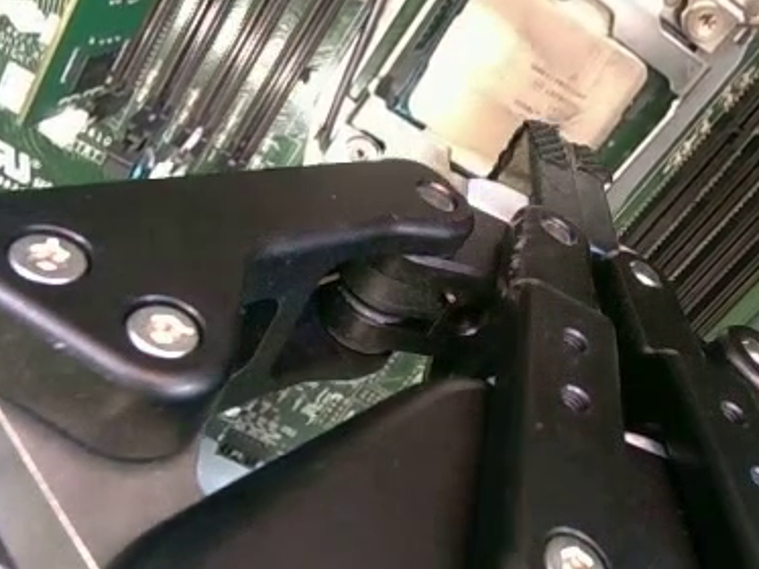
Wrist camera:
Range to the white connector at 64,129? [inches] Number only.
6.7
